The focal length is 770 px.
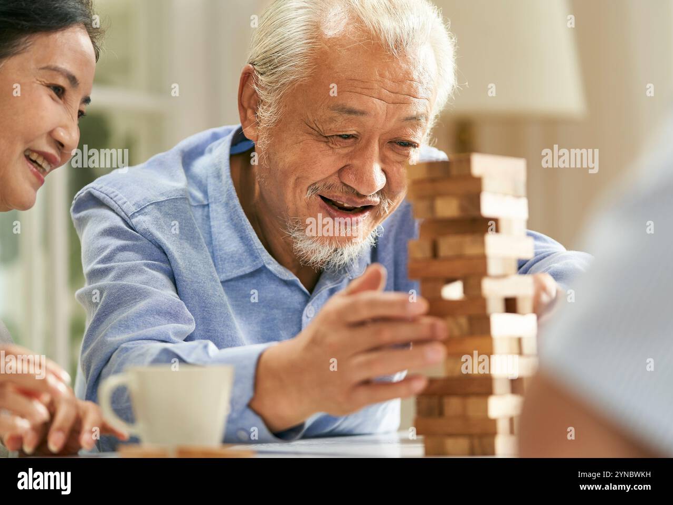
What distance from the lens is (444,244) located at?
62 centimetres

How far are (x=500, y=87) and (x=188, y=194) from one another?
943 mm

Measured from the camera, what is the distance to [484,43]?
1733mm

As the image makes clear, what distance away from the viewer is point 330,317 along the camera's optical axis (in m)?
0.60

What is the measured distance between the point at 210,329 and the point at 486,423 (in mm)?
505

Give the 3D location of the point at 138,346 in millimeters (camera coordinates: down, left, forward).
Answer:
(97, 206, 796)

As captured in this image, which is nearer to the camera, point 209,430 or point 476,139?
point 209,430

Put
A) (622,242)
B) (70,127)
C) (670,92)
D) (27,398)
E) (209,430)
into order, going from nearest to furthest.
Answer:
(622,242) < (209,430) < (27,398) < (70,127) < (670,92)

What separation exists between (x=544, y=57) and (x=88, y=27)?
1124 millimetres

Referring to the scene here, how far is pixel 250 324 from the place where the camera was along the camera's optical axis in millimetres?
1086

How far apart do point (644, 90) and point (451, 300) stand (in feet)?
6.23

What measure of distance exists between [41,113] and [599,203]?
69.3 inches

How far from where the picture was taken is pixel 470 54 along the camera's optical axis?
1728 mm

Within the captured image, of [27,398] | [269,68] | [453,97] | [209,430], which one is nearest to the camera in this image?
[209,430]

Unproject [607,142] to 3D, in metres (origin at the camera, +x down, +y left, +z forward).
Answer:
(-0.33, -0.81, 2.31)

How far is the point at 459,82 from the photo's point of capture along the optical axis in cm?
160

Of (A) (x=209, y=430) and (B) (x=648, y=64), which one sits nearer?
(A) (x=209, y=430)

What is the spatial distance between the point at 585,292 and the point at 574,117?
1.91 metres

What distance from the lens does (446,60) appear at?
3.73ft

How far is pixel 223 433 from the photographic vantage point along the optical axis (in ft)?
2.09

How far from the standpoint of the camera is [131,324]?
0.85 meters

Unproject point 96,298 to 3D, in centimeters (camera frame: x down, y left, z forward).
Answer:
(6, 29, 93)

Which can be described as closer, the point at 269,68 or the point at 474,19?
the point at 269,68
